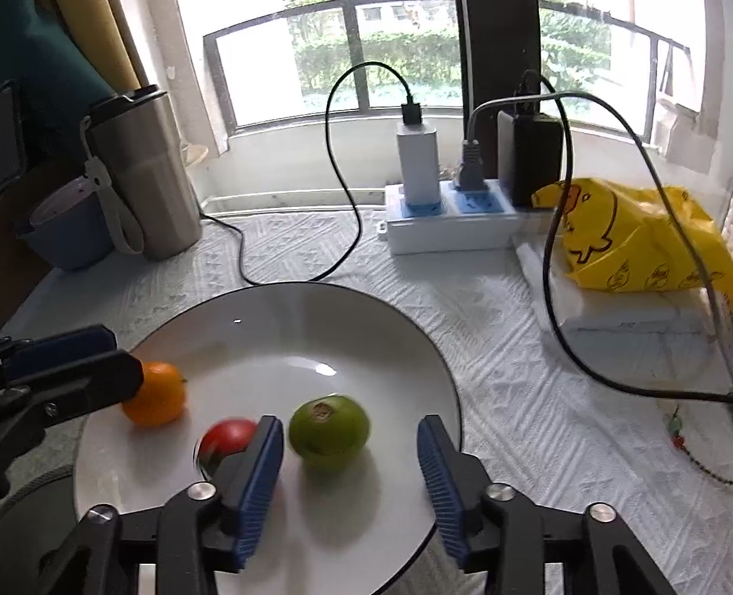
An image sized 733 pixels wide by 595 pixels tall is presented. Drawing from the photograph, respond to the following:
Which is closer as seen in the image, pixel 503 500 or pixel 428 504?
pixel 503 500

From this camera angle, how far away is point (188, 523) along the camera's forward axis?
58 mm

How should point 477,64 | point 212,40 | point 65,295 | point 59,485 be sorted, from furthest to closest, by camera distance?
point 212,40 > point 65,295 > point 477,64 > point 59,485

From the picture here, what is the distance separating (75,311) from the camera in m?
0.26

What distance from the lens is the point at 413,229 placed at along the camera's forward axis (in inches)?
9.59

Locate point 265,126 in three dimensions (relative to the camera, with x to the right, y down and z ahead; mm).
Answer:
(-529, -930, 1711)

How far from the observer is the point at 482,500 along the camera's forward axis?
0.227ft

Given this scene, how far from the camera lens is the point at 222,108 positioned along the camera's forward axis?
64.68 inches

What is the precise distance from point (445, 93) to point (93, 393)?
1809 mm

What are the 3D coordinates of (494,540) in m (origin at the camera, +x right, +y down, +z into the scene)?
(0.028, 0.051, 0.060)

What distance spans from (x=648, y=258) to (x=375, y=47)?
1714 millimetres

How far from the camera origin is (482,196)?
0.839 feet

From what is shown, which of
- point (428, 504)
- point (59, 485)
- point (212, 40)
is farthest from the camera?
point (212, 40)

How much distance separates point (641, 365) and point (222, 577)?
226 mm

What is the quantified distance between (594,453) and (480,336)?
88 millimetres

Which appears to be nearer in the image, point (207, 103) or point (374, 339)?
point (374, 339)

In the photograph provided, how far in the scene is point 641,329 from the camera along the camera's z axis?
160mm

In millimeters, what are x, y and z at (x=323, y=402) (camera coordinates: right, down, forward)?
(-16, 38, 126)

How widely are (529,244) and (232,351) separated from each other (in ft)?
0.66

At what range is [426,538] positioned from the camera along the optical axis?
0.282ft

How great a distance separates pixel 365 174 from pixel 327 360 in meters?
1.70

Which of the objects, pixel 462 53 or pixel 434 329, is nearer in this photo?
pixel 434 329

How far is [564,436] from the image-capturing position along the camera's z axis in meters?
0.13
